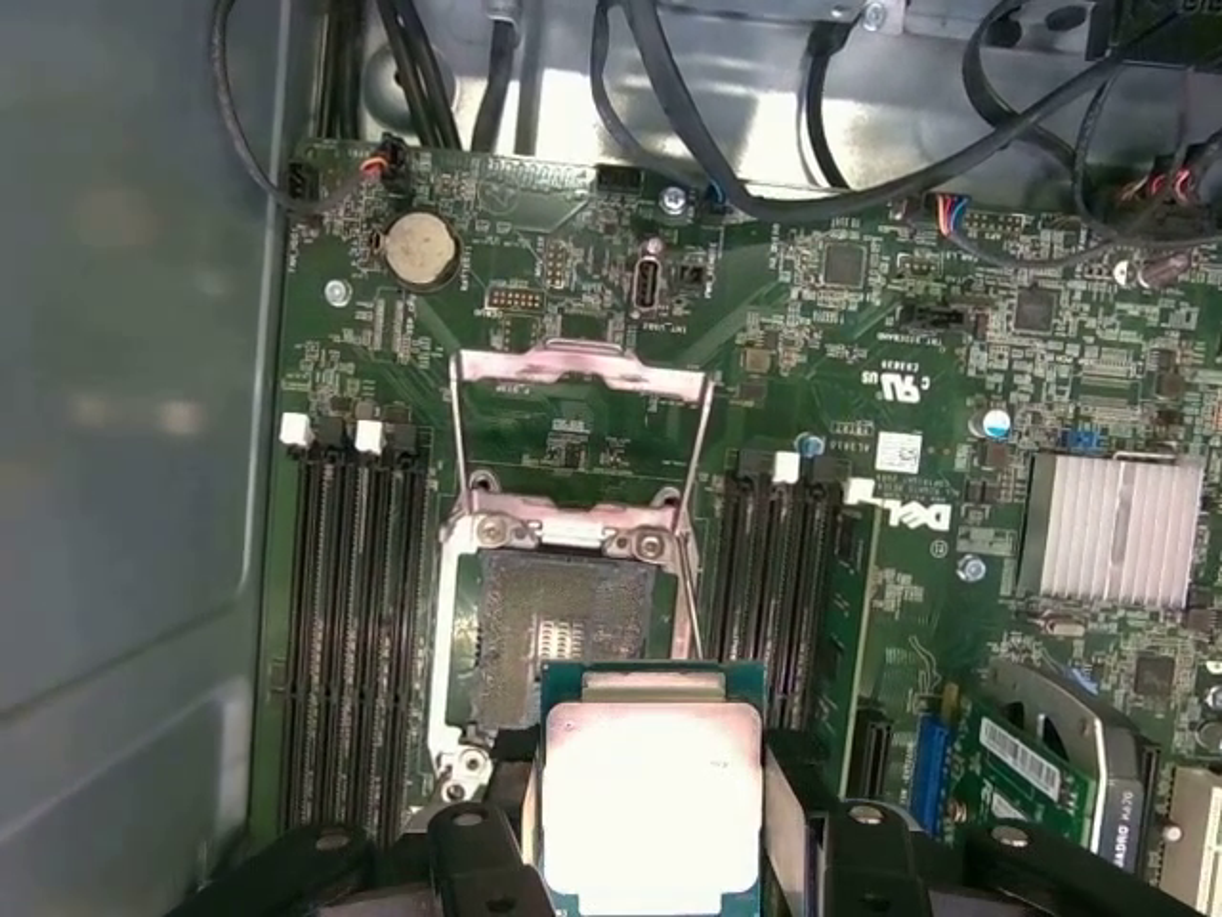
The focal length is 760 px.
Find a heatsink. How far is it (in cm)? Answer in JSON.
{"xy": [1110, 520], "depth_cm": 21.9}
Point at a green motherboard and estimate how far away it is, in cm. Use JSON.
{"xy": [854, 497], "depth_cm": 20.9}
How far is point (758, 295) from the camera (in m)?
0.225
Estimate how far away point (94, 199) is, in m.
0.143
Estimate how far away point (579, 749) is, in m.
0.142
